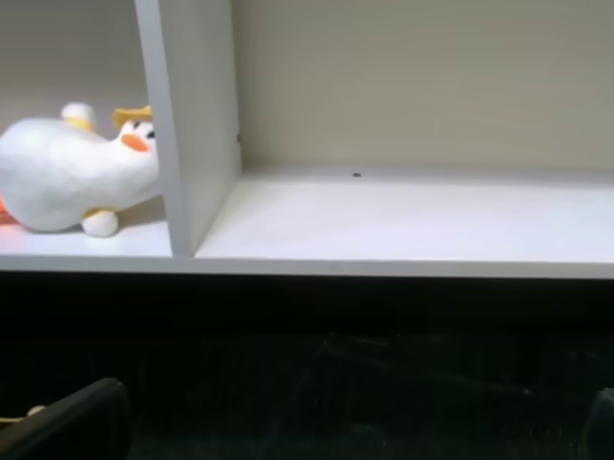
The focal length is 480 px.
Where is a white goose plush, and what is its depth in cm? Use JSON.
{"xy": [71, 176], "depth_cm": 32.1}
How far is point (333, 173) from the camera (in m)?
0.462
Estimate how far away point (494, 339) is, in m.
0.396
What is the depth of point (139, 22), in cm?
25.6
